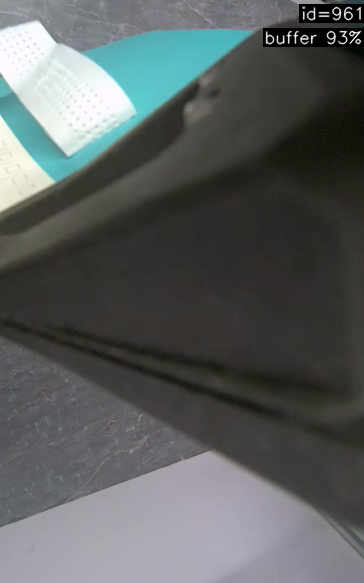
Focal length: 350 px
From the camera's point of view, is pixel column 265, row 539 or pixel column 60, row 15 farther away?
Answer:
It would be pixel column 265, row 539.
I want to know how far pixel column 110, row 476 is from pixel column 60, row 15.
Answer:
roughly 601 millimeters
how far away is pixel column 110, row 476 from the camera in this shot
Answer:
Close to 569 millimeters.
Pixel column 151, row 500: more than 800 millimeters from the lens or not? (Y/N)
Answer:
N
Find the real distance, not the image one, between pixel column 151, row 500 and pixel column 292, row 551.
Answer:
Around 195 millimeters.
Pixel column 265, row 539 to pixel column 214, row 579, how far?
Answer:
Around 97 millimeters, point to point.
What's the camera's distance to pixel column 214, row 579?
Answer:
Approximately 517 millimeters.
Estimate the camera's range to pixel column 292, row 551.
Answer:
I'd say 573 millimeters.
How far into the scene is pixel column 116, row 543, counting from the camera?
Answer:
It's about 522 millimeters away.
